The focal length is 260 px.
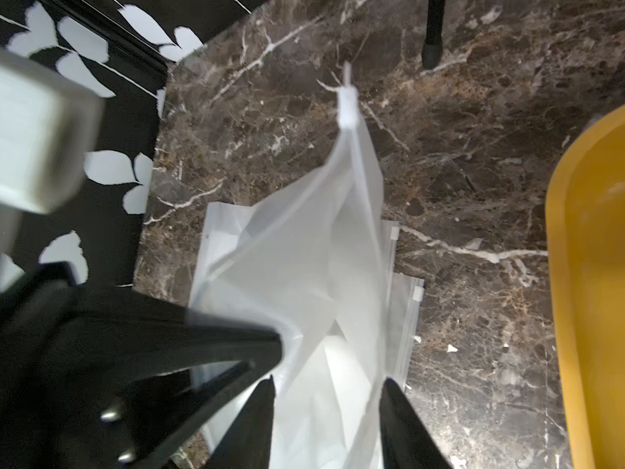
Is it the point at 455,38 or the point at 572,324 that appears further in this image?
the point at 455,38

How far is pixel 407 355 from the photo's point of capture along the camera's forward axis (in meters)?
0.230

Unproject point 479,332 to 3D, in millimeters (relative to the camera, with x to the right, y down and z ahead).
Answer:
(133, 73, 202)

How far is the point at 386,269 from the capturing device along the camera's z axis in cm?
25.4

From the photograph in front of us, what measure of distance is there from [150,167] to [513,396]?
2.500ft

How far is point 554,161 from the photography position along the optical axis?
191 mm

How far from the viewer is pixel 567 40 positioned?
198 millimetres

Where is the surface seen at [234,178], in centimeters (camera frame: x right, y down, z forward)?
(-12.3, -8.1, 42.4)

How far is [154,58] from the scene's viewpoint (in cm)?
64.6

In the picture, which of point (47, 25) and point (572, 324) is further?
point (47, 25)

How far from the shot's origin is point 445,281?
222mm

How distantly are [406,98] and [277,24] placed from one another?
27.6cm

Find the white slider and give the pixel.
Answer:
(348, 108)

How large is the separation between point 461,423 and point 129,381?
0.229m

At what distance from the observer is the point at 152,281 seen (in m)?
0.528

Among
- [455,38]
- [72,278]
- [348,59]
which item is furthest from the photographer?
[348,59]

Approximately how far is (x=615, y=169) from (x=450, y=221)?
10.1 cm

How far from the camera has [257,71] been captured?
43.1 centimetres
